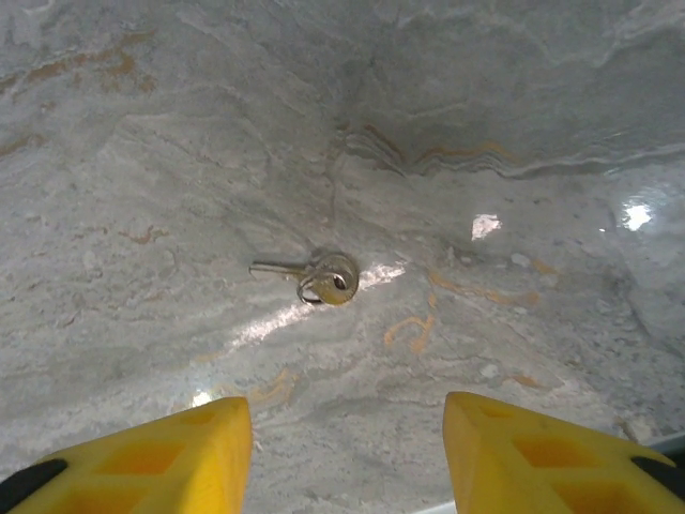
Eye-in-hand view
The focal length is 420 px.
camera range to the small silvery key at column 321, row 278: 12.9 cm
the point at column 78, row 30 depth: 10.6 cm
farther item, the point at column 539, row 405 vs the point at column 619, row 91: the point at column 539, row 405
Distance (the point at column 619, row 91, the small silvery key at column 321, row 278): 9.3 cm
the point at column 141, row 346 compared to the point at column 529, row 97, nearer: the point at column 529, row 97
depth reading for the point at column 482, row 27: 10.0 cm
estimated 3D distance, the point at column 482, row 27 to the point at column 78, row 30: 10.2 cm
